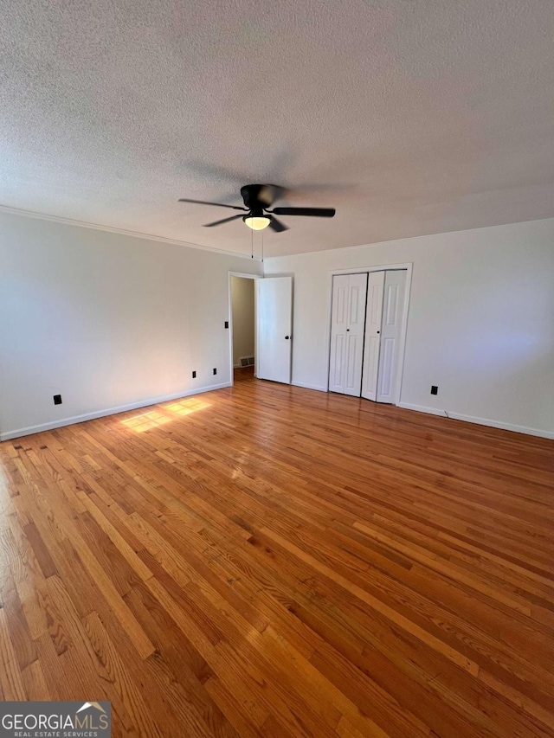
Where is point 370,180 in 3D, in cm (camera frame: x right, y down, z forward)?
(71, -145, 216)

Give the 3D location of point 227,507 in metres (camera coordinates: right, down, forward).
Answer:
(-0.36, 0.99, 2.02)

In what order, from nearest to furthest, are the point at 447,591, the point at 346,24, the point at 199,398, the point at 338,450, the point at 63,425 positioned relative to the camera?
the point at 346,24
the point at 447,591
the point at 338,450
the point at 63,425
the point at 199,398

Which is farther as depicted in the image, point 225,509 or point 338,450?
point 338,450

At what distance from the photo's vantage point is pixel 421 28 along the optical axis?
1023 millimetres

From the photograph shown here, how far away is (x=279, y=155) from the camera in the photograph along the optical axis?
1.85 metres

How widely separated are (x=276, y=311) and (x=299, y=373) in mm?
1262

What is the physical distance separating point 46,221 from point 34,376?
5.64ft

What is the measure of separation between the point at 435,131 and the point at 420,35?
644mm

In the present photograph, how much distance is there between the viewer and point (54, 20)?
3.29ft

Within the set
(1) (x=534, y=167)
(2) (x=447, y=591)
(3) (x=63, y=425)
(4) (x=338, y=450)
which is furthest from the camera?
(3) (x=63, y=425)

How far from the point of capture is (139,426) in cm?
342

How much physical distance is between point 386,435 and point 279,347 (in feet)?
9.14

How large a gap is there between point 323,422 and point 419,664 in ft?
8.18

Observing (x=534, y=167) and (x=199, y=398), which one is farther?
(x=199, y=398)

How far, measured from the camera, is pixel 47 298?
3.15 metres

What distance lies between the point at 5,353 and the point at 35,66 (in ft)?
9.16

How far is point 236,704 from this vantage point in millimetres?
1005

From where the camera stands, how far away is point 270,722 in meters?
0.96

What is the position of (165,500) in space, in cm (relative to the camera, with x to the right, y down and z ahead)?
(-82, 97, 209)

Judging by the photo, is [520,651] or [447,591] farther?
[447,591]

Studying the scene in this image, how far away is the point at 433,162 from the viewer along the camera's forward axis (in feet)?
6.23

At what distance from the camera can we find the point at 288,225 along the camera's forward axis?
10.6ft
